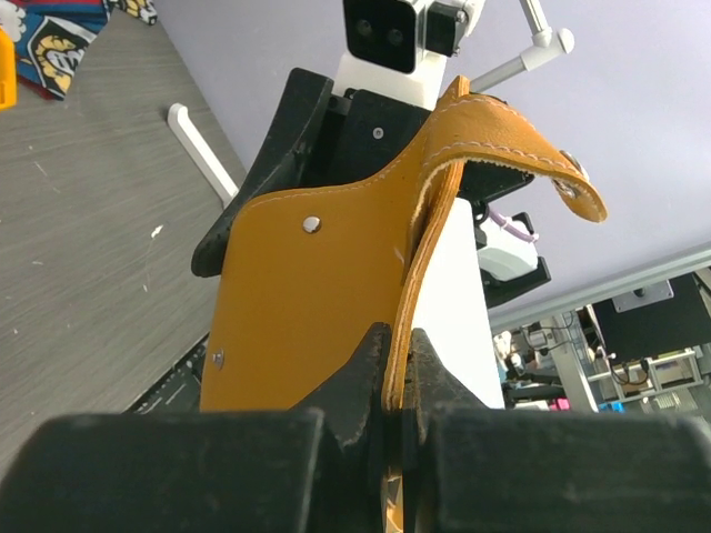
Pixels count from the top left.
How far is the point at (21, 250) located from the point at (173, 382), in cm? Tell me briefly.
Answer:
Straight-line distance, the point at (21, 250) to the point at (173, 382): 21.6 cm.
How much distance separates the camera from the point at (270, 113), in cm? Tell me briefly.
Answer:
Along the camera's viewing axis, the point at (270, 113) is 88.1 cm out.
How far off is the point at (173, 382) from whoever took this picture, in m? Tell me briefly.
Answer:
The point at (173, 382) appears at a camera distance of 0.605 m.
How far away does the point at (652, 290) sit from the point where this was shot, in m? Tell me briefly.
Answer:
The range from the camera to the point at (652, 290) is 0.943 m.
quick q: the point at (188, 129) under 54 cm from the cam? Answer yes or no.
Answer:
No
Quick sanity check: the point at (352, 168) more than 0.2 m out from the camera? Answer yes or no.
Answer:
Yes
